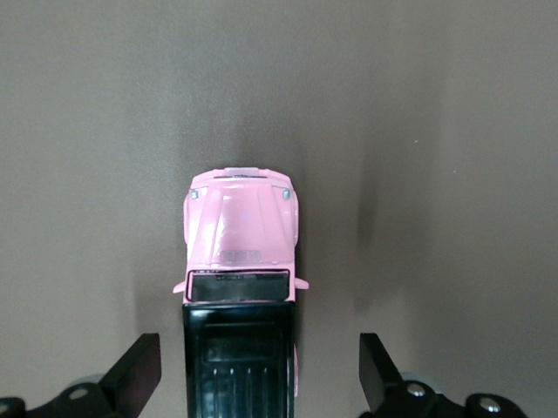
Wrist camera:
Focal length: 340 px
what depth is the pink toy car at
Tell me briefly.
The pink toy car sits 13.3 cm from the camera.

